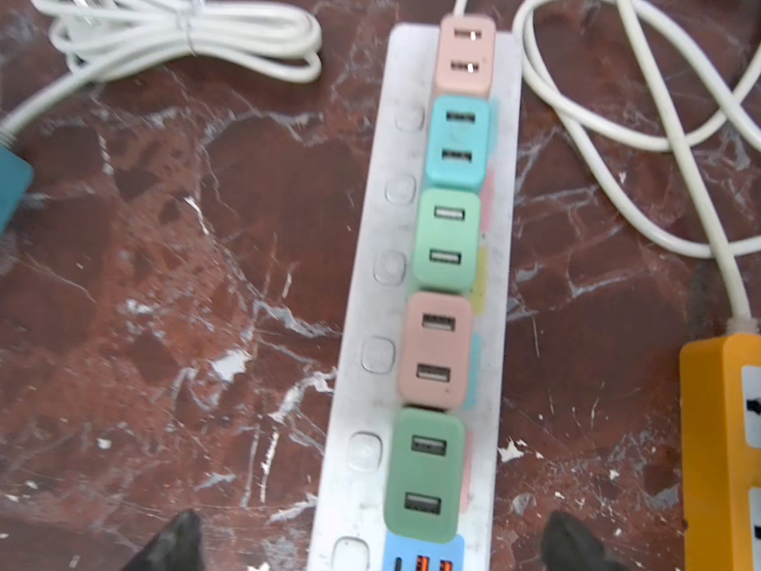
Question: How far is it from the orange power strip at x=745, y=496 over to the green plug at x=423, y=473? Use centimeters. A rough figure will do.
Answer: 15 centimeters

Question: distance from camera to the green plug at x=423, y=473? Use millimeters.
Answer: 149 millimeters

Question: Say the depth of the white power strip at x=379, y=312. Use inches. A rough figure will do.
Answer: 8 inches

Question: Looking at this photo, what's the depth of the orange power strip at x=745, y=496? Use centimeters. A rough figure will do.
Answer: 18 centimeters

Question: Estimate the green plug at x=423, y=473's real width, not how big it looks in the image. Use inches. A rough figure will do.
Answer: 1 inch

